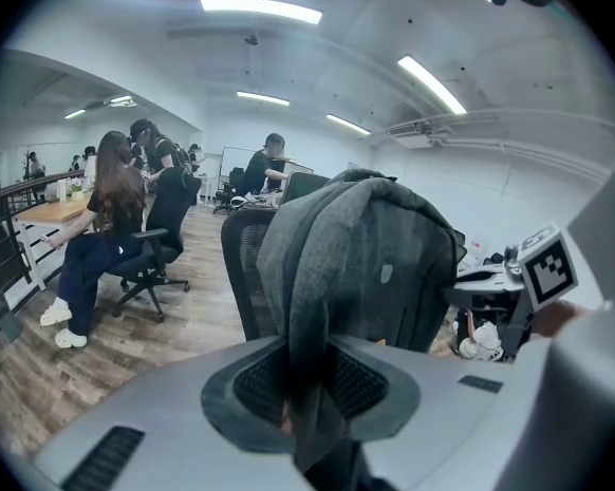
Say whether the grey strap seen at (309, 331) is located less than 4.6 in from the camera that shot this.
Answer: Yes
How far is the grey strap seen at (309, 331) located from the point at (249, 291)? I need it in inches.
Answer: 11.9 in
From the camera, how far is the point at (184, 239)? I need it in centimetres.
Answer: 206.9 cm
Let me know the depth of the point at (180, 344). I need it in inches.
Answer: 30.2 in
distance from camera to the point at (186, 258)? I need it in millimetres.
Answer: 1667 mm
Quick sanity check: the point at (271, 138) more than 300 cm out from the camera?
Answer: No
